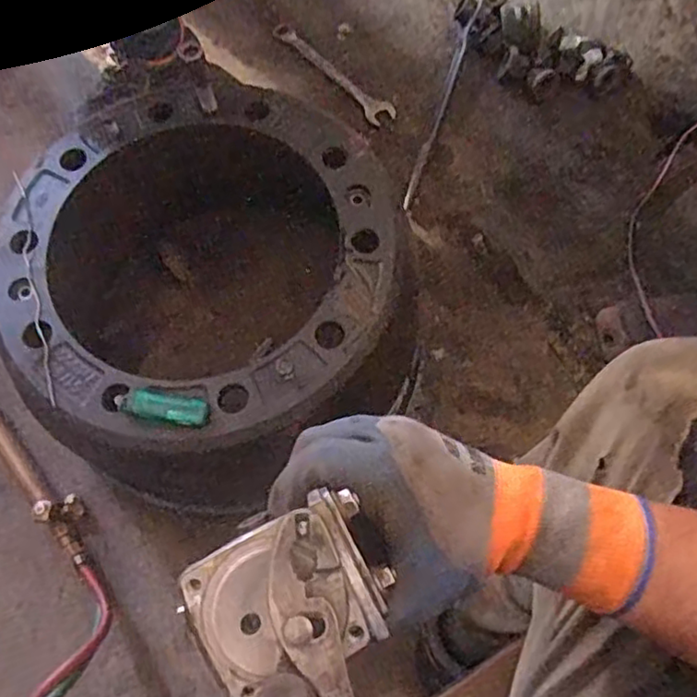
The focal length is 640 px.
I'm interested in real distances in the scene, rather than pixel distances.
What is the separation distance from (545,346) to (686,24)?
25.02 inches

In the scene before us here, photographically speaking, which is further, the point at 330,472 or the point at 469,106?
the point at 469,106

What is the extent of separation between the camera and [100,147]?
2.168 ft

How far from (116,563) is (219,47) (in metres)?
0.790

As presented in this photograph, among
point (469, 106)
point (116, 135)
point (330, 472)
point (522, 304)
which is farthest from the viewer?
point (469, 106)

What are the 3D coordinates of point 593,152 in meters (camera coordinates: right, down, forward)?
(0.365, -0.292, 0.953)

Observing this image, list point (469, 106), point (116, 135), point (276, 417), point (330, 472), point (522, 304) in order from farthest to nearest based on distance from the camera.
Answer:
point (469, 106)
point (522, 304)
point (116, 135)
point (276, 417)
point (330, 472)

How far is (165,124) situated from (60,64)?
48.9 centimetres

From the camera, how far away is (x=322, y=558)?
247 mm

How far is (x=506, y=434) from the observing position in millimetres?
789

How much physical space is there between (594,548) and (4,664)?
0.706 m

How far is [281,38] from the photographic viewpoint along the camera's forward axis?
1.032 m

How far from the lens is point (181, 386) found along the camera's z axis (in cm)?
56.3

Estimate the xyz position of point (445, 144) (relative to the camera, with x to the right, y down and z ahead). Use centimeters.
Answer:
(14.5, -30.4, 95.4)

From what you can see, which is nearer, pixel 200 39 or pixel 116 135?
pixel 116 135

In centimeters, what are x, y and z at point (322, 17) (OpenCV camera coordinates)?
(-4.3, -54.0, 104.7)

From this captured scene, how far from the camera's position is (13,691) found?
71.9cm

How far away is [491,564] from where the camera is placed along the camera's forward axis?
0.308 metres

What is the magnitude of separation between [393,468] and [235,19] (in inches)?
38.96

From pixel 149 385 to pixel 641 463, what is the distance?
39.4cm

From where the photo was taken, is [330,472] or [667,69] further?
[667,69]

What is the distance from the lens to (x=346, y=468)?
0.288m

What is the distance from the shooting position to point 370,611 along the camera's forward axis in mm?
258
